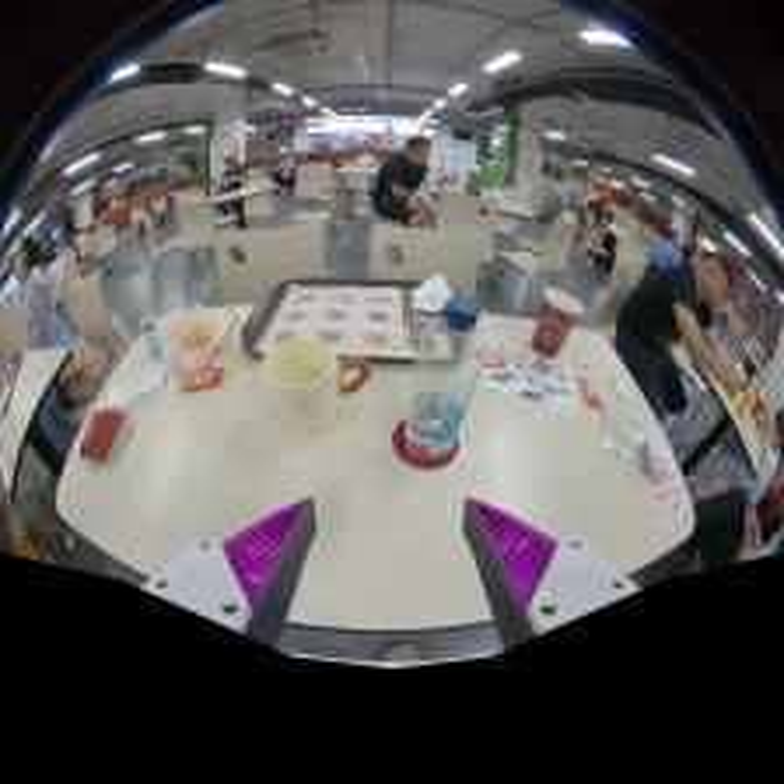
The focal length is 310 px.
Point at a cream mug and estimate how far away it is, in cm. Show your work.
Pixel: (302, 376)
Edges: (278, 411), (332, 351)
Size in the image = √((332 - 278)² + (411 - 351)²) = 81 px
Actual size ≈ 10.2 cm
Depth = focal length · actual size / size in the image = 310 · 10.2 / 81 = 39.0 cm
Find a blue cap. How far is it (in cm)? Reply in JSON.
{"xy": [460, 313], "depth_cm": 22.5}
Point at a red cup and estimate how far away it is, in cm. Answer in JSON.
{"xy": [558, 313], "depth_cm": 49.5}
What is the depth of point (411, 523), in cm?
32.6
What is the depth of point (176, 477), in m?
0.32
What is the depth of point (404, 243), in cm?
76.4
